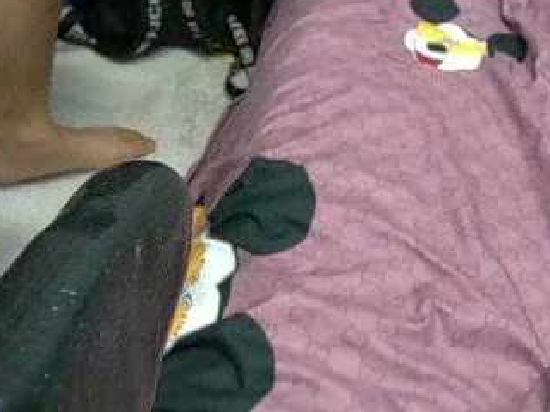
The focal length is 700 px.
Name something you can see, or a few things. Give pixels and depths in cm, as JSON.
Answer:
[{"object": "blanket", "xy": [480, 150], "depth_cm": 58.0}]

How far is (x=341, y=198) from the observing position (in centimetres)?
52.7

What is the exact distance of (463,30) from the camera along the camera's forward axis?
70.8 centimetres

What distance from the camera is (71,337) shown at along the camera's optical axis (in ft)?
0.216

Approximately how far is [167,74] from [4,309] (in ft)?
4.027

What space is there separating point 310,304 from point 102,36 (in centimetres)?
94.5

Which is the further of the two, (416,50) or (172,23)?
(172,23)

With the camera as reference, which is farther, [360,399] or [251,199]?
[251,199]

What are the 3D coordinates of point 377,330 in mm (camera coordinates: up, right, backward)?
(-79, 65, -442)

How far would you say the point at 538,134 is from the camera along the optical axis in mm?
591

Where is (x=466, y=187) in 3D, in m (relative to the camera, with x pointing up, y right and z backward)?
(0.014, 0.154, -0.546)

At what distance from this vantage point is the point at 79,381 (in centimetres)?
6.8

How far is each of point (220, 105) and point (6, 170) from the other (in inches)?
14.34

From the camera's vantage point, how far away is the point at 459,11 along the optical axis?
0.728 meters

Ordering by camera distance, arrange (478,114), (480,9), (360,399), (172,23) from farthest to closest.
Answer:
(172,23)
(480,9)
(478,114)
(360,399)

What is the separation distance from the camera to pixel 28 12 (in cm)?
84.8

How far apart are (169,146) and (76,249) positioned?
108.4cm

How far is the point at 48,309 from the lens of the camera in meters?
0.066
